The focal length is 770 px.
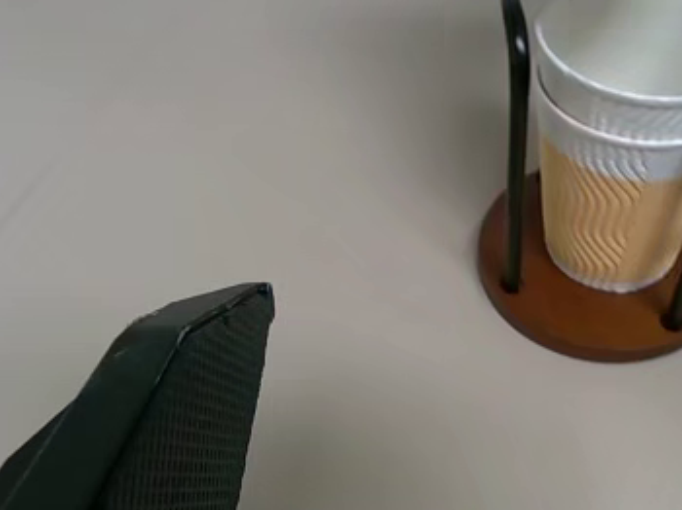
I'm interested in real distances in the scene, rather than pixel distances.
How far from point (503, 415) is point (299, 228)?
0.416ft

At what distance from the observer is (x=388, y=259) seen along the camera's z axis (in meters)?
0.329

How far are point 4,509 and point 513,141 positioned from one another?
0.211 m

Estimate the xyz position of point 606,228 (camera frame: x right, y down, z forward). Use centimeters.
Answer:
(9.2, -0.9, 25.8)

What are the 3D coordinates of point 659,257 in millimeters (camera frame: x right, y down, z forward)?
(116, 1, 269)

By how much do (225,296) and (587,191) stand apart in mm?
182

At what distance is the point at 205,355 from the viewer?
0.275ft

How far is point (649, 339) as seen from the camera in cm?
27.4

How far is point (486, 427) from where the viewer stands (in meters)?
0.273

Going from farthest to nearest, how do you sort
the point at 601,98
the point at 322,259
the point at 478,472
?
the point at 322,259 → the point at 478,472 → the point at 601,98

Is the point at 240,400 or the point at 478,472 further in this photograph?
the point at 478,472

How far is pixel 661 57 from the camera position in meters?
0.224

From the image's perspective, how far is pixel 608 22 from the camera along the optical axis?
0.231m

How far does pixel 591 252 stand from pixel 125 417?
230 millimetres

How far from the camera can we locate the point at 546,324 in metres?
0.285

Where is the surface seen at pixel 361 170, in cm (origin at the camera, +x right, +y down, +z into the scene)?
(1.0, -4.0, 36.5)

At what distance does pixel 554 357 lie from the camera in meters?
0.288

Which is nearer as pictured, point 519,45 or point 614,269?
point 519,45

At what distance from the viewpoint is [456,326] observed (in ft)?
0.997

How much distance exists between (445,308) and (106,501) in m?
0.254

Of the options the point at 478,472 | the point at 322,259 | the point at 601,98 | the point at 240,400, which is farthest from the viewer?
the point at 322,259

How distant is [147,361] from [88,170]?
337 mm

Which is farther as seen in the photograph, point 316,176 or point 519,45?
point 316,176
